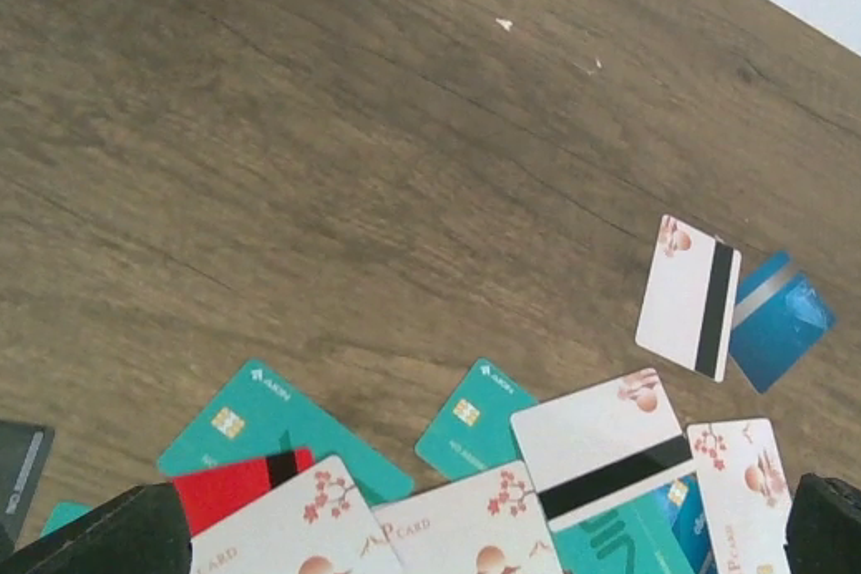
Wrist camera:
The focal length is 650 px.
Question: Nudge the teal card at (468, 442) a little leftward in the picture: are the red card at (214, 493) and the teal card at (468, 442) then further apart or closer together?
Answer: Closer together

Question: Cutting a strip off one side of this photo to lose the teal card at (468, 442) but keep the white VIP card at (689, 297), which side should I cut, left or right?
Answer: Left

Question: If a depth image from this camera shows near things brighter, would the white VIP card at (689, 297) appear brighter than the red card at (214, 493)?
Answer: No

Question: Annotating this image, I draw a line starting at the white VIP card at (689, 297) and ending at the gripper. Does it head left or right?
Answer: Left

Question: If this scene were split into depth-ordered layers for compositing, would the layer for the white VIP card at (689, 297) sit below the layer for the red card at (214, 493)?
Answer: Yes

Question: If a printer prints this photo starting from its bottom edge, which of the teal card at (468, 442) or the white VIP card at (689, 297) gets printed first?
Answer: The teal card

